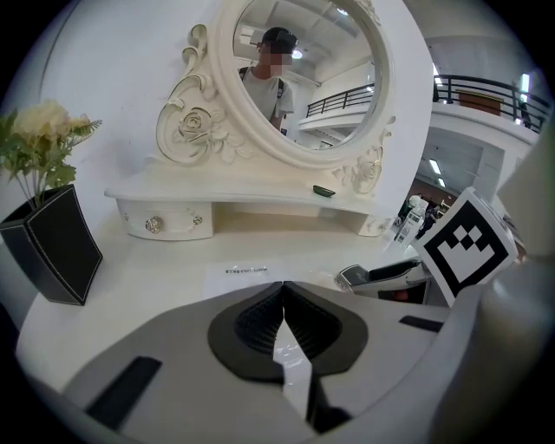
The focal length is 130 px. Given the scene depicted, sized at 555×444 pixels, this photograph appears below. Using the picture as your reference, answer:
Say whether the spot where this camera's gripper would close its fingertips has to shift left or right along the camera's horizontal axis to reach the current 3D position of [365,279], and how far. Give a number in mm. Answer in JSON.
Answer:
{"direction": "right", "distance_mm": 129}

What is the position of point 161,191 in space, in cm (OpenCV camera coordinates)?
(-16.4, -4.1, 14.6)

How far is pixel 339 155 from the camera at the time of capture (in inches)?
12.40

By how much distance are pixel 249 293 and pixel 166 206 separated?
6.73 inches

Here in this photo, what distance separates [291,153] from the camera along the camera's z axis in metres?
0.277

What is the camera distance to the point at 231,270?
0.555ft

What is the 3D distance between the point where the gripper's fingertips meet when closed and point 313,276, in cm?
10.5

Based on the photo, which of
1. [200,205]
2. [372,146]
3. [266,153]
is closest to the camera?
[200,205]

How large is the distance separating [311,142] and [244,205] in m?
4.942

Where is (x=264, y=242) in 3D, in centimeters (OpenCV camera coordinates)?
(-2.8, 4.2, 24.6)

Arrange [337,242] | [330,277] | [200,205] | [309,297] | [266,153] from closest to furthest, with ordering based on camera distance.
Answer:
[309,297] < [200,205] < [330,277] < [266,153] < [337,242]

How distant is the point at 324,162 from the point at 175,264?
37.2 cm

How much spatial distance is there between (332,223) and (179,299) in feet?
1.334

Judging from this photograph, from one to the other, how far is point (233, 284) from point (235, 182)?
0.578ft

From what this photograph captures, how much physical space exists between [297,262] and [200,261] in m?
0.153

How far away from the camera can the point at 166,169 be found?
21.2 centimetres

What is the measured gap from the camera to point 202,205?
180 millimetres

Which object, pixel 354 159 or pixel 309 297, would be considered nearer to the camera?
pixel 309 297

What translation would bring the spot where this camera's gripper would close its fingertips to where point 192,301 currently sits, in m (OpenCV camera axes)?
(-0.105, 0.038, 0.008)

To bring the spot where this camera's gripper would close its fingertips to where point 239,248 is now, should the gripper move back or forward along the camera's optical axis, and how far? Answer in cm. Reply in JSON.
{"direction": "forward", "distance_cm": 10.5}

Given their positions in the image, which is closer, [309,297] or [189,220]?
[309,297]

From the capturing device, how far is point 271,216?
13.51 inches

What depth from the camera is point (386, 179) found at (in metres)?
0.446

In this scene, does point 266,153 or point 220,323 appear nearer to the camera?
point 220,323

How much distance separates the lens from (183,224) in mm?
178

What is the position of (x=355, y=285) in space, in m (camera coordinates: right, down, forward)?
(0.106, 0.091, 0.156)

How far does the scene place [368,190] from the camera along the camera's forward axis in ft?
1.395
